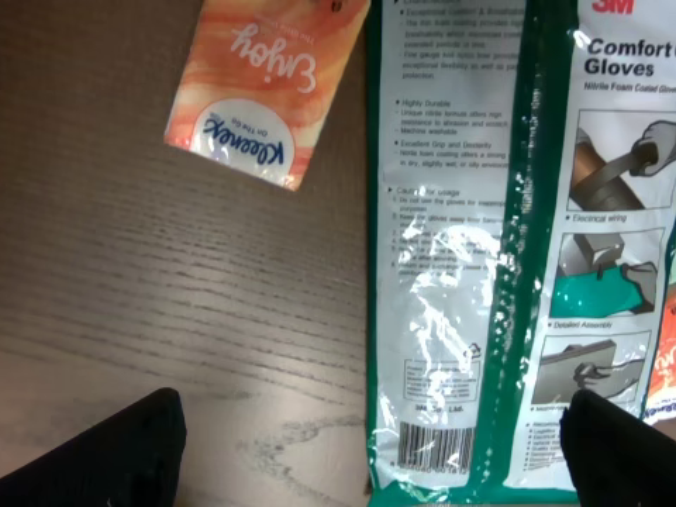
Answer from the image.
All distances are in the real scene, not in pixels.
How far is the spot at pixel x=166, y=351 from the spot at pixel x=24, y=42?

136 mm.

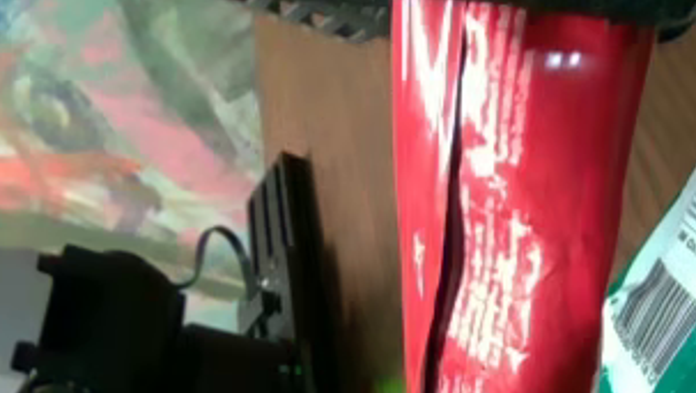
How far is the spot at pixel x=380, y=325 from the spot at pixel x=258, y=251?

163 mm.

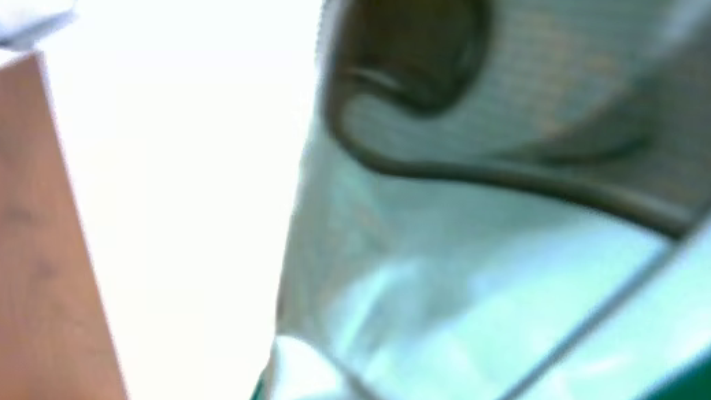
How far is the spot at pixel x=178, y=386 from the spot at pixel x=181, y=195?

428 mm.

